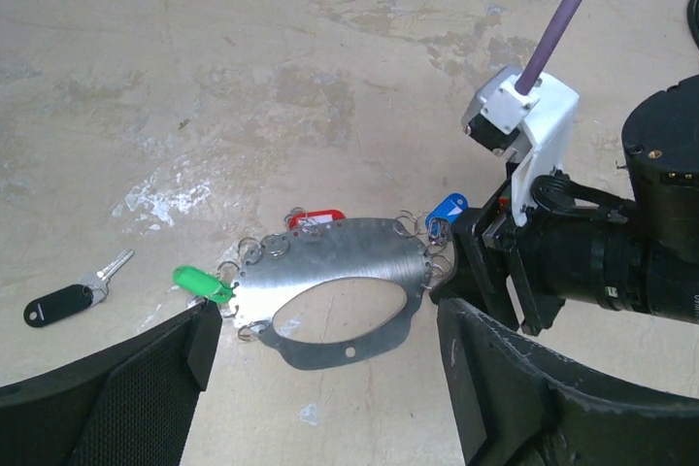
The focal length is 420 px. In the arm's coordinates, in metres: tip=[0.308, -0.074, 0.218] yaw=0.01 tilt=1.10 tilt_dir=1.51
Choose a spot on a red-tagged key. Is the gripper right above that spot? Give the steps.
Red-tagged key: pixel (322, 216)
Spot straight below the gripper: (307, 327)
Error right in the picture ≈ 0.010 m
Error up in the picture ≈ 0.095 m
Picture right, in the arm's axes = (cos(yaw), sin(yaw)) = (cos(0.01), sin(0.01)) = (1.000, 0.010)
Picture up, in the arm's axes = (-sin(yaw), cos(yaw)) = (-0.010, 1.000)
Move = error right × picture right + error up × picture up = 0.010 × (1.000, 0.010) + 0.095 × (-0.010, 1.000) = (0.009, 0.095) m
New position = tip + move = (0.308, -0.074) + (0.009, 0.095) = (0.317, 0.021) m
Distance to move = √(0.009² + 0.095²) = 0.095 m
Lined up (within 0.02 m)? 0.095 ≥ 0.02, so no
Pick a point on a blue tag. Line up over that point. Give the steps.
Blue tag: pixel (446, 209)
Spot straight below the gripper: (307, 327)
Error right in the picture ≈ 0.123 m
Error up in the picture ≈ 0.107 m
Picture right, in the arm's axes = (cos(yaw), sin(yaw)) = (cos(0.01), sin(0.01)) = (1.000, 0.010)
Picture up, in the arm's axes = (-sin(yaw), cos(yaw)) = (-0.010, 1.000)
Move = error right × picture right + error up × picture up = 0.123 × (1.000, 0.010) + 0.107 × (-0.010, 1.000) = (0.122, 0.108) m
New position = tip + move = (0.308, -0.074) + (0.122, 0.108) = (0.430, 0.034) m
Distance to move = √(0.122² + 0.108²) = 0.163 m
Lined up before the move (within 0.02 m)? 0.163 ≥ 0.02, so no
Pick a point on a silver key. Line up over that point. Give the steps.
Silver key: pixel (94, 281)
Spot straight below the gripper: (307, 327)
Error right in the picture ≈ -0.169 m
Error up in the picture ≈ 0.034 m
Picture right, in the arm's axes = (cos(yaw), sin(yaw)) = (cos(0.01), sin(0.01)) = (1.000, 0.010)
Picture up, in the arm's axes = (-sin(yaw), cos(yaw)) = (-0.010, 1.000)
Move = error right × picture right + error up × picture up = -0.169 × (1.000, 0.010) + 0.034 × (-0.010, 1.000) = (-0.169, 0.032) m
New position = tip + move = (0.308, -0.074) + (-0.169, 0.032) = (0.139, -0.042) m
Distance to move = √((-0.169)² + 0.032²) = 0.172 m
Lined up before the move (within 0.02 m)? 0.172 ≥ 0.02, so no
